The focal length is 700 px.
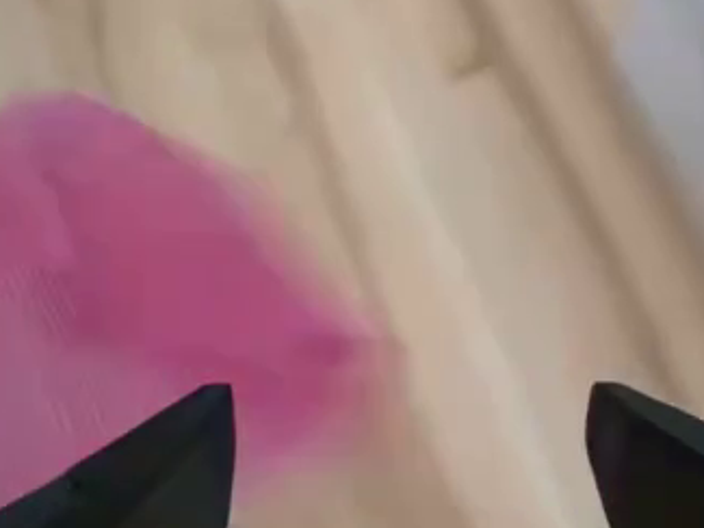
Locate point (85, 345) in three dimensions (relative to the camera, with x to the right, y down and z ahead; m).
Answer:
(-0.138, 0.042, 0.361)

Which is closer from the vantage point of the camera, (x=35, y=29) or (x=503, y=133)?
(x=503, y=133)

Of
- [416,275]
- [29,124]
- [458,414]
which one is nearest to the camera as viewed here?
[458,414]

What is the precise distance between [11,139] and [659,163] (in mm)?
358

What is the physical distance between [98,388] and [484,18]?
0.29m

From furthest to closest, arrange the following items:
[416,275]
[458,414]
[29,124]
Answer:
1. [29,124]
2. [416,275]
3. [458,414]

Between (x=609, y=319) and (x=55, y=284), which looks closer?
(x=609, y=319)

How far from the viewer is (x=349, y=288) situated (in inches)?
14.24

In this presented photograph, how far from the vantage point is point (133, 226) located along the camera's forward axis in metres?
0.39

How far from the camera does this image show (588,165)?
0.37 m

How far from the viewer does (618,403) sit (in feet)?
0.31

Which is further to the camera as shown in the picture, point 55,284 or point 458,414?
point 55,284

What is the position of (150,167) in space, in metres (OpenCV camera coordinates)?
(-0.113, -0.054, 0.398)

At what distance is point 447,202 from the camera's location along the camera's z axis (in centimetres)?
37.2

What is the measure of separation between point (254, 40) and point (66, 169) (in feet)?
0.43

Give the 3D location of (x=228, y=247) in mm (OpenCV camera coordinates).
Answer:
(-66, -8, 376)

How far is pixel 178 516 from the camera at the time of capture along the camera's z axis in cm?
7.6

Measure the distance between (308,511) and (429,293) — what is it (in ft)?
0.40

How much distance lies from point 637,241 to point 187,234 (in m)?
0.23

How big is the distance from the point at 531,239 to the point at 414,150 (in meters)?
0.08

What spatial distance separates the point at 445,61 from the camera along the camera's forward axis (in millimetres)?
402

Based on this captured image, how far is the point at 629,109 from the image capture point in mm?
378

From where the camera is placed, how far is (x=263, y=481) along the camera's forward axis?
0.32 m
